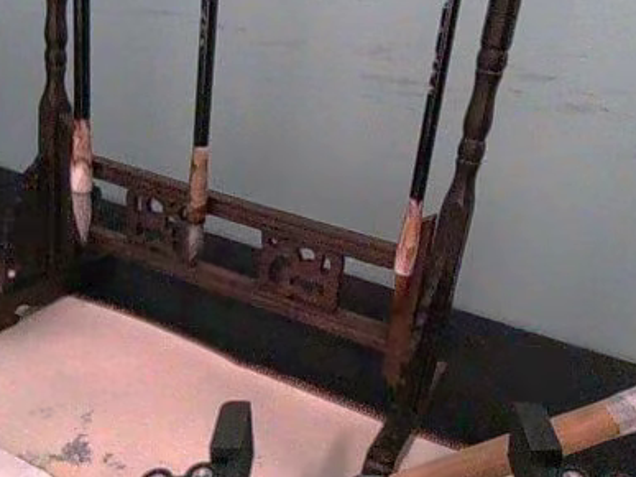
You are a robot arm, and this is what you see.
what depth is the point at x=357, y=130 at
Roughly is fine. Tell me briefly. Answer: The distance between the lens and the point at x=357, y=130 is 49 cm.
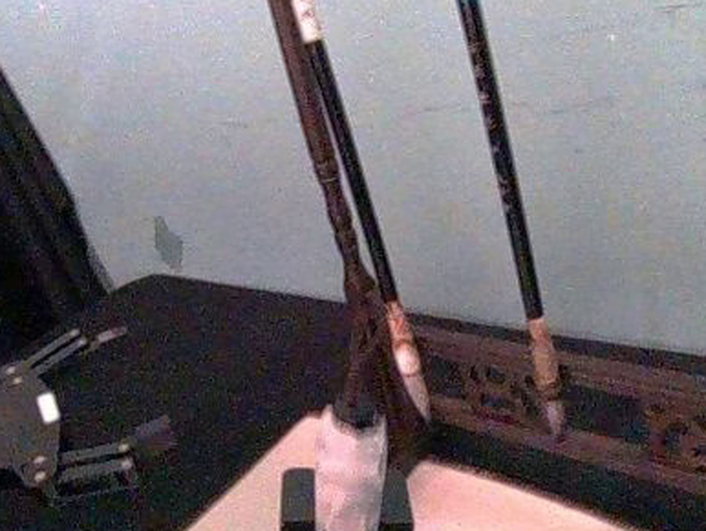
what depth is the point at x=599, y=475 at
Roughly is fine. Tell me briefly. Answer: The distance between the lens and the point at x=599, y=475 is 41 cm.
